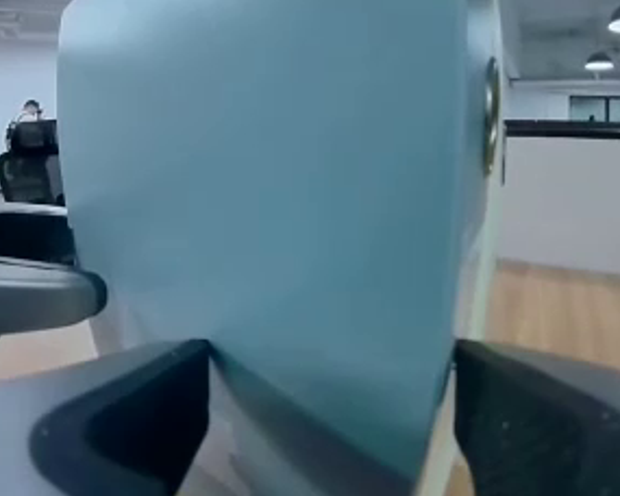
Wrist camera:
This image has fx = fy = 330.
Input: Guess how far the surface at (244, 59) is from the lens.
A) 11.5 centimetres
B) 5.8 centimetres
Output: B) 5.8 centimetres
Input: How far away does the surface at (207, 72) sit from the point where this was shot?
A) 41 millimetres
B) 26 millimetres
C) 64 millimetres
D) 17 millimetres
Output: C) 64 millimetres
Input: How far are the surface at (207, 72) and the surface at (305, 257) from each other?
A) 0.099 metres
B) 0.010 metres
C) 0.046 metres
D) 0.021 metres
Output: C) 0.046 metres
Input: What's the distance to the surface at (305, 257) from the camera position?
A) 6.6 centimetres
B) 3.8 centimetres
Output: A) 6.6 centimetres
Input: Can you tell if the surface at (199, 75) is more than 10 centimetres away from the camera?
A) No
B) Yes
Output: A) No
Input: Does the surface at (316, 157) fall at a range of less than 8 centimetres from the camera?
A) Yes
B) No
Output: A) Yes
